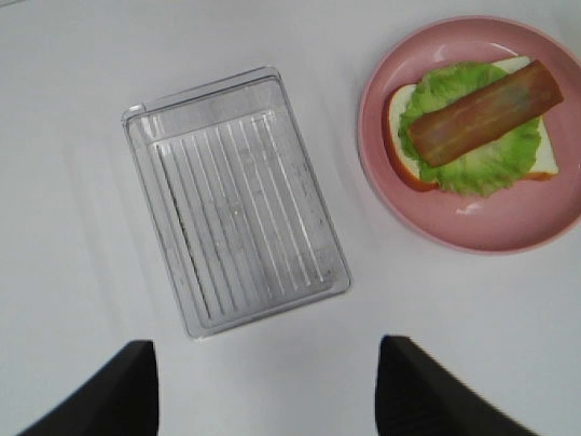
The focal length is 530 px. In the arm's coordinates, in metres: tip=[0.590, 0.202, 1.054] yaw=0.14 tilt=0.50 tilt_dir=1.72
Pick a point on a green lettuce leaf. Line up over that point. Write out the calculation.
Green lettuce leaf: pixel (496, 164)
Going straight down, the gripper lands at: (258, 327)
Gap right in the image ≈ 0.195 m
Gap up in the image ≈ 0.135 m
Image right, in the arm's axes = (cos(yaw), sin(yaw)) = (cos(0.14), sin(0.14)) = (0.990, 0.140)
Image up, in the arm's axes = (-sin(yaw), cos(yaw)) = (-0.140, 0.990)
Move = gap right × image right + gap up × image up = 0.195 × (0.990, 0.140) + 0.135 × (-0.140, 0.990) = (0.174, 0.161) m
New position = tip + move = (0.590, 0.202) + (0.174, 0.161) = (0.764, 0.363) m
Distance to move = √(0.174² + 0.161²) = 0.237 m
Already lined up (within 0.02 m)? 0.237 ≥ 0.02, so no
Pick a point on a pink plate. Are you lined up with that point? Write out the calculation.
Pink plate: pixel (522, 216)
Going straight down, the gripper lands at: (258, 327)
Gap right in the image ≈ 0.224 m
Gap up in the image ≈ 0.096 m
Image right, in the arm's axes = (cos(yaw), sin(yaw)) = (cos(0.14), sin(0.14)) = (0.990, 0.140)
Image up, in the arm's axes = (-sin(yaw), cos(yaw)) = (-0.140, 0.990)
Move = gap right × image right + gap up × image up = 0.224 × (0.990, 0.140) + 0.096 × (-0.140, 0.990) = (0.208, 0.126) m
New position = tip + move = (0.590, 0.202) + (0.208, 0.126) = (0.798, 0.328) m
Distance to move = √(0.208² + 0.126²) = 0.243 m
Lined up (within 0.02 m)? 0.243 ≥ 0.02, so no
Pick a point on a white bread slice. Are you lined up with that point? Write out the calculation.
White bread slice: pixel (543, 169)
Going straight down, the gripper lands at: (258, 327)
Gap right in the image ≈ 0.235 m
Gap up in the image ≈ 0.132 m
Image right, in the arm's axes = (cos(yaw), sin(yaw)) = (cos(0.14), sin(0.14)) = (0.990, 0.140)
Image up, in the arm's axes = (-sin(yaw), cos(yaw)) = (-0.140, 0.990)
Move = gap right × image right + gap up × image up = 0.235 × (0.990, 0.140) + 0.132 × (-0.140, 0.990) = (0.214, 0.164) m
New position = tip + move = (0.590, 0.202) + (0.214, 0.164) = (0.804, 0.366) m
Distance to move = √(0.214² + 0.164²) = 0.270 m
Lined up (within 0.02 m)? 0.270 ≥ 0.02, so no
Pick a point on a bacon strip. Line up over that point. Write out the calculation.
Bacon strip: pixel (445, 134)
Going straight down, the gripper lands at: (258, 327)
Gap right in the image ≈ 0.153 m
Gap up in the image ≈ 0.159 m
Image right, in the arm's axes = (cos(yaw), sin(yaw)) = (cos(0.14), sin(0.14)) = (0.990, 0.140)
Image up, in the arm's axes = (-sin(yaw), cos(yaw)) = (-0.140, 0.990)
Move = gap right × image right + gap up × image up = 0.153 × (0.990, 0.140) + 0.159 × (-0.140, 0.990) = (0.129, 0.179) m
New position = tip + move = (0.590, 0.202) + (0.129, 0.179) = (0.719, 0.381) m
Distance to move = √(0.129² + 0.179²) = 0.221 m
Already lined up (within 0.02 m)? 0.221 ≥ 0.02, so no
